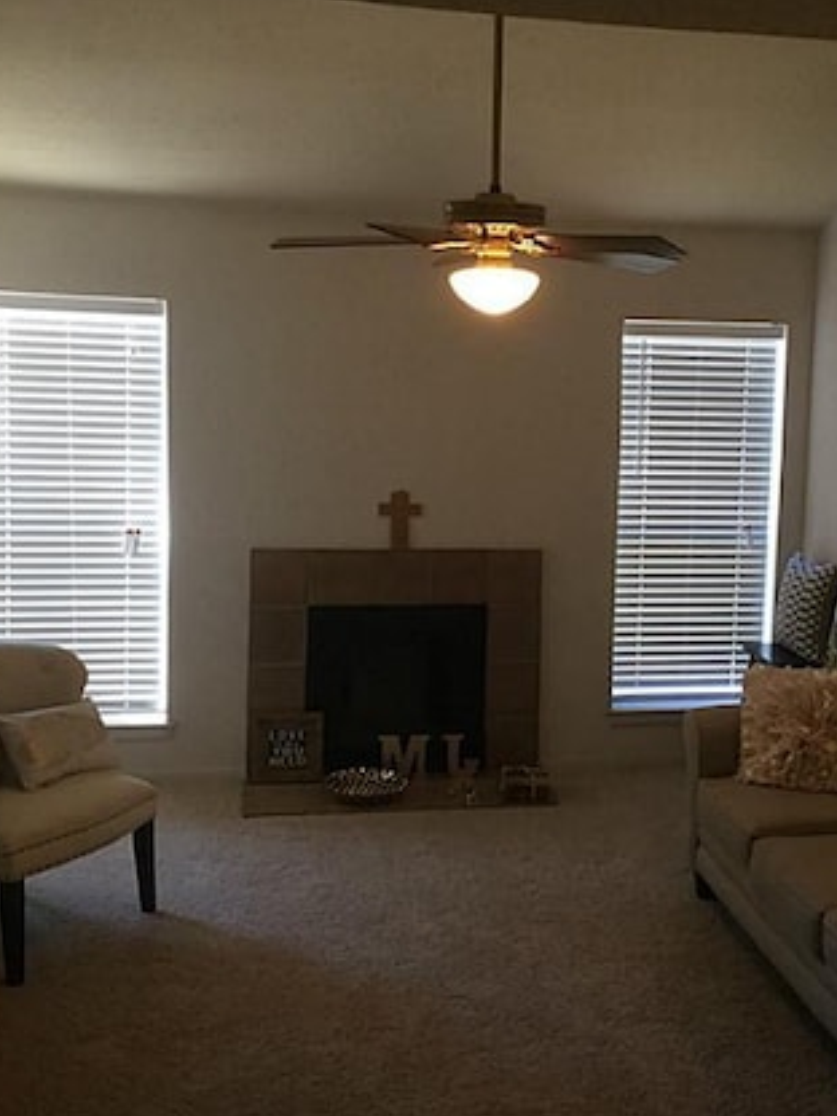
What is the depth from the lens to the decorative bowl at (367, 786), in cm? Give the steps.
Edges: (325, 786), (408, 786)
True span parallel to the image plane ≈ 34.1 cm
Apparent span = 408 - 325 = 83 px
Focal length ≈ 1390 px
Depth = focal length × true span / apparent span = 1390 × 34.1 / 83 = 571.1 cm
